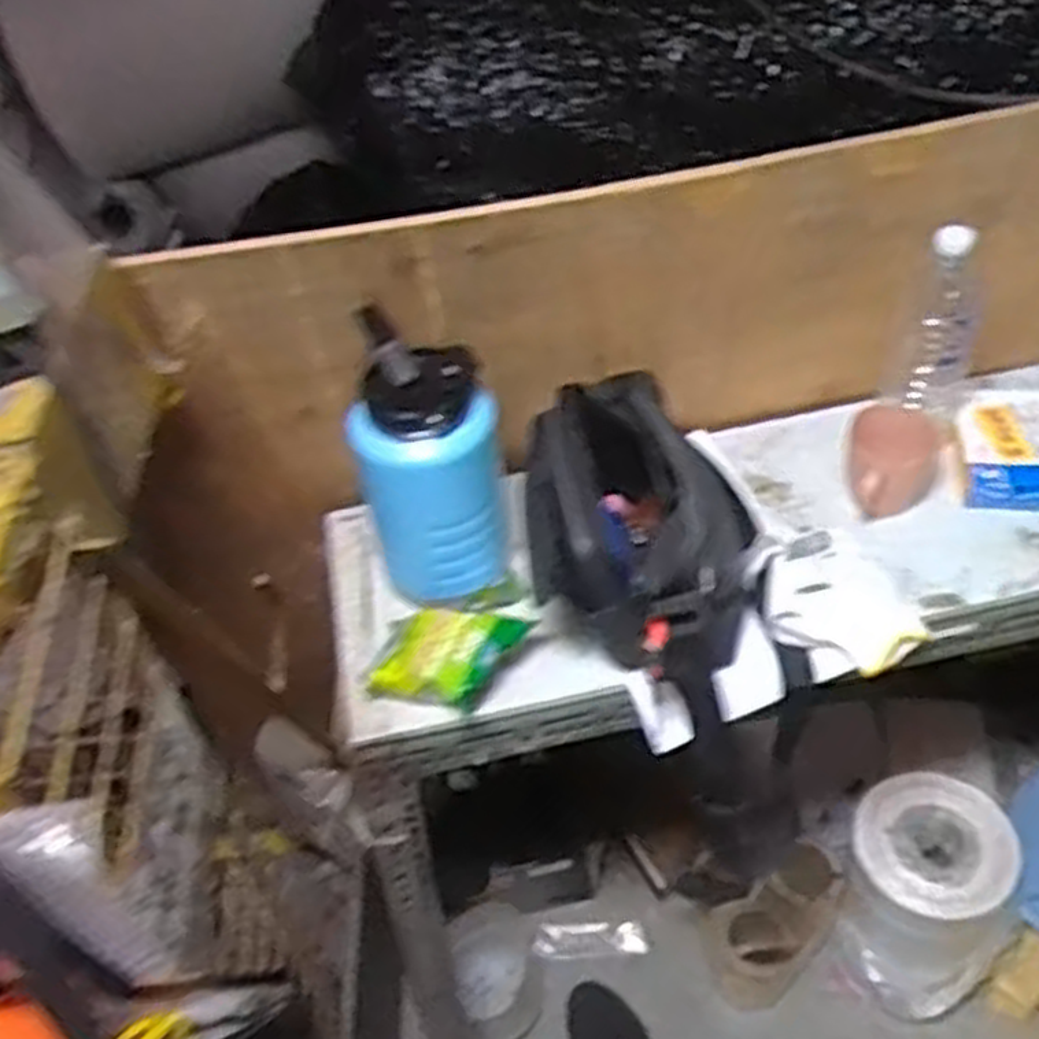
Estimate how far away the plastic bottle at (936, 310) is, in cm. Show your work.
Endpoints: (975, 228), (916, 409)
True span ≈ 18.7 cm
Span in pixels = sqrt((975 - 916)^2 + (409 - 228)^2) = 190 px
Focal length ≈ 1080 px
Depth = focal length * true span / span in pixels = 1080 * 18.7 / 190 = 106.3 cm
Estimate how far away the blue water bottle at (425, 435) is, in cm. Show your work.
Endpoints: (379, 306), (405, 598)
True span ≈ 26.5 cm
Span in pixels = sqrt((405 - 379)^2 + (598 - 306)^2) = 293 px
Depth = focal length * true span / span in pixels = 1080 * 26.5 / 293 = 97.7 cm
